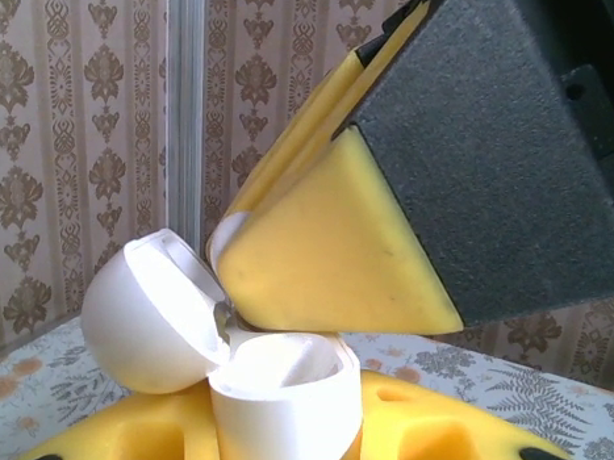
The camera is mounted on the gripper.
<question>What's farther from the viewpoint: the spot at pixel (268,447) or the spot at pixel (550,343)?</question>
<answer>the spot at pixel (550,343)</answer>
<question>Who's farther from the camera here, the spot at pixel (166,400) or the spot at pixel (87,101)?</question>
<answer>the spot at pixel (87,101)</answer>
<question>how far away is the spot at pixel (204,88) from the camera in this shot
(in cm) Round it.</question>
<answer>77 cm</answer>
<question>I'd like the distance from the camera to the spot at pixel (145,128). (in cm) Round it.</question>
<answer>74 cm</answer>
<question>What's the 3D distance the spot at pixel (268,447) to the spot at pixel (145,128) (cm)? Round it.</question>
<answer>73 cm</answer>
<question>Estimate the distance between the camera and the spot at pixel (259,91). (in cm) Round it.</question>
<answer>74 cm</answer>
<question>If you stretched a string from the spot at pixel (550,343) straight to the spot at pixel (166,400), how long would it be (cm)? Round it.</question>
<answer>69 cm</answer>
